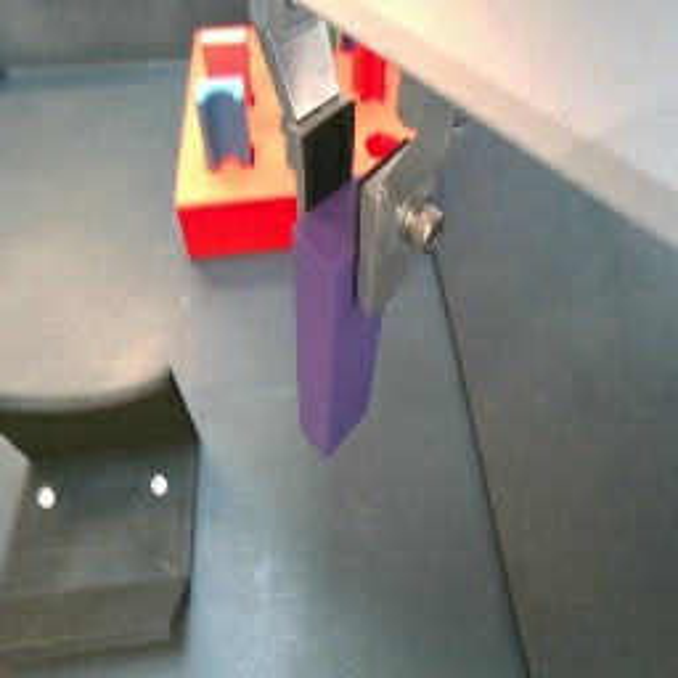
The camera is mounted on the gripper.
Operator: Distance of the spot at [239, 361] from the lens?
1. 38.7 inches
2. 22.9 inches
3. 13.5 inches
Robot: 3
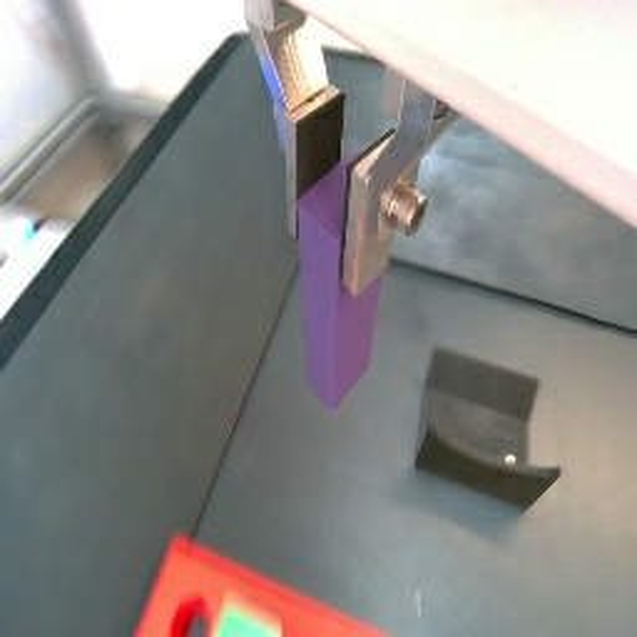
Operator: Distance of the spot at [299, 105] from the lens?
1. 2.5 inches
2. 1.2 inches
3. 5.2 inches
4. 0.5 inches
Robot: 3
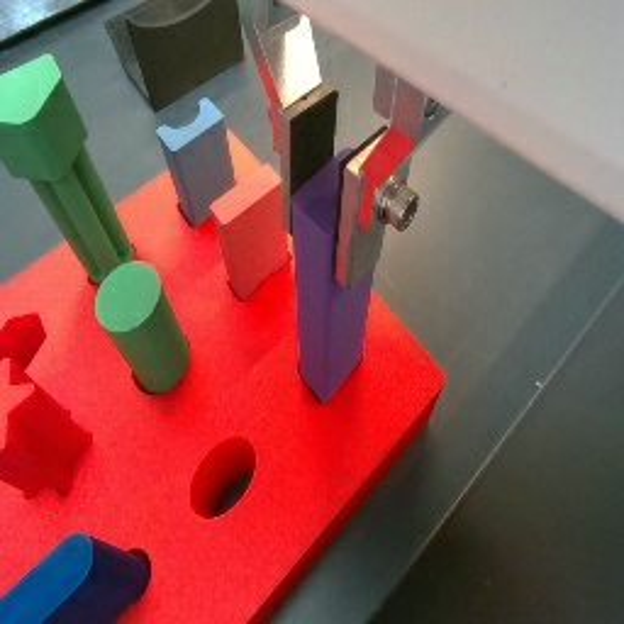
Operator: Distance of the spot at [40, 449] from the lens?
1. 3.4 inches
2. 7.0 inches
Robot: 2
